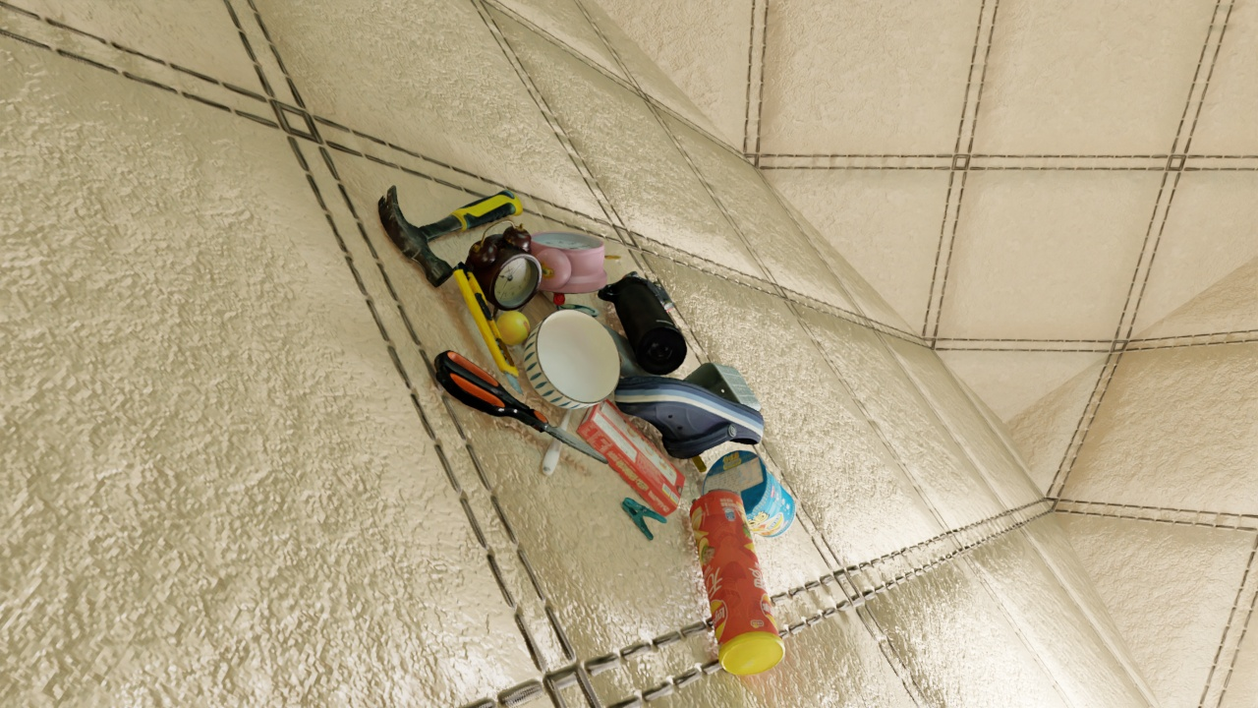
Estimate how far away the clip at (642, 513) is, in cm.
102.4
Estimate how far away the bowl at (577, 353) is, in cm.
104.8
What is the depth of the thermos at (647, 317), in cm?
126.9
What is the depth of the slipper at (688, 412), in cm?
116.0
